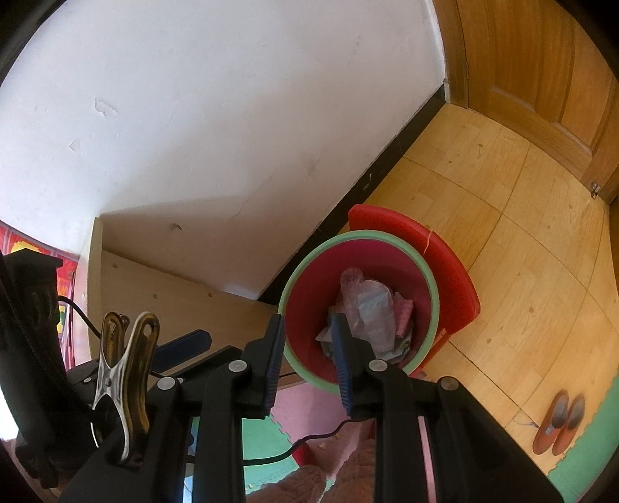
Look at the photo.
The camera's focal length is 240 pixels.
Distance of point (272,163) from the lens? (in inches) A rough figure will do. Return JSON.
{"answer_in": 23}
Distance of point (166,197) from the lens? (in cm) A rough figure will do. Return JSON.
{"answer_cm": 44}
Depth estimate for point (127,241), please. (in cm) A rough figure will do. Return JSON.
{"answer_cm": 42}
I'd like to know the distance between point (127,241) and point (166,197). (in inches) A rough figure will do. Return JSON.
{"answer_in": 5}
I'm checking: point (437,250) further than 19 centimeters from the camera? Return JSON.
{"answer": true}
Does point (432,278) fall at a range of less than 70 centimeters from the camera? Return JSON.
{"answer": true}
